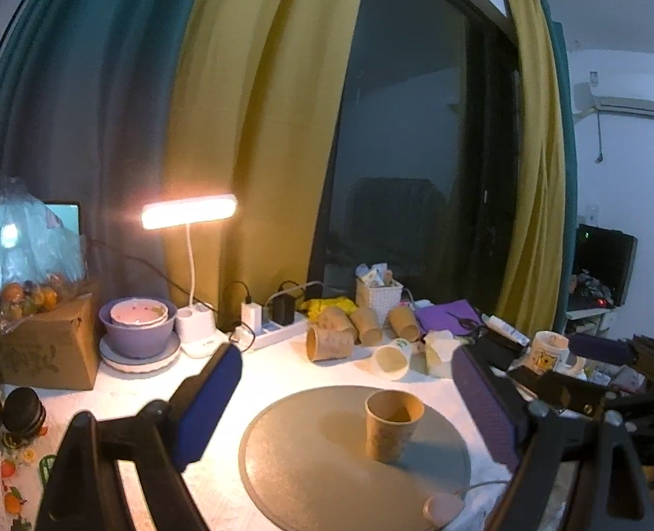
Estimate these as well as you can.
the depth at point 316,211? No need to be exact.
68 cm

Length of the straight line joining point 517,193 and point 338,439? No need to be exact.
119 cm

Does point 574,301 sit beyond the 200 cm mark from the camera?
No

Point 338,439 and point 409,215: which one is nearer to the camera?
Point 338,439

What is the depth value of point 173,171? No need to be exact.
47 cm

depth from camera for point 517,193
No need to be exact.
104 cm

distance point 316,211 and point 177,367
No need to be exact.
45 cm

How much distance lies between point 574,301 and point 173,171, point to point? No need to be exact.
166 cm

